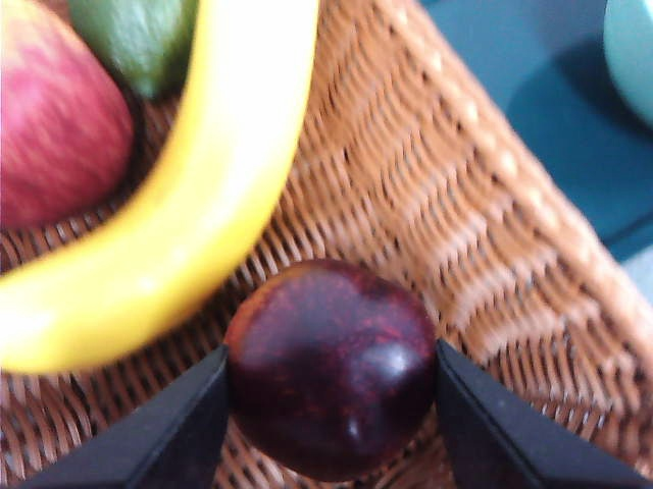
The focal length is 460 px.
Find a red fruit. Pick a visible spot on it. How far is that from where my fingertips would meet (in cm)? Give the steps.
Where the fingertips would meet: pixel (337, 356), depth ≈ 12.3 cm
Red fruit: pixel (56, 113), depth ≈ 13.2 cm
Forward = object depth − fingertip depth = 13.2 − 12.3 = 0.9 cm
Right of the fingertips ≈ -8.0 cm
Down from the fingertips ≈ -6.7 cm
Straight-line distance = √(forward² + right² + down²) = √(0.9² + (-8.0)² + (-6.7)²) = 10.5 cm
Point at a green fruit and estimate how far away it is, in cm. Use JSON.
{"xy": [144, 35], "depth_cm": 16.0}
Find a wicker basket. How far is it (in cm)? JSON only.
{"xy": [490, 256], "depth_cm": 15.0}
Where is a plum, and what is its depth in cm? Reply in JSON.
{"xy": [332, 368], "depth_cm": 10.1}
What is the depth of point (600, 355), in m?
0.13
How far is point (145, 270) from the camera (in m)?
0.14
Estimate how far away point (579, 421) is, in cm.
13.4
